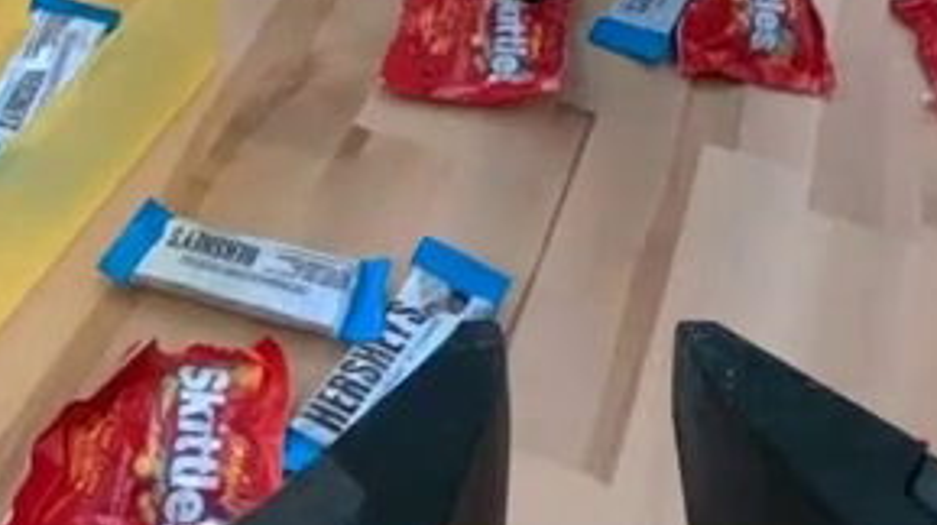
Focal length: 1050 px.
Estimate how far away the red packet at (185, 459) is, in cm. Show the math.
Physical size ≈ 7.1 cm
Edge pixels: (27, 464), (287, 457)
Apparent size = √((287 - 27)² + (464 - 457)²) = 260 px
Depth = focal length · physical size / apparent size = 1050 · 7.1 / 260 = 28.7 cm
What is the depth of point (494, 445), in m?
0.083
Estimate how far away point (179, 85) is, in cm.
39.4
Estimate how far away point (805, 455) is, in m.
0.075
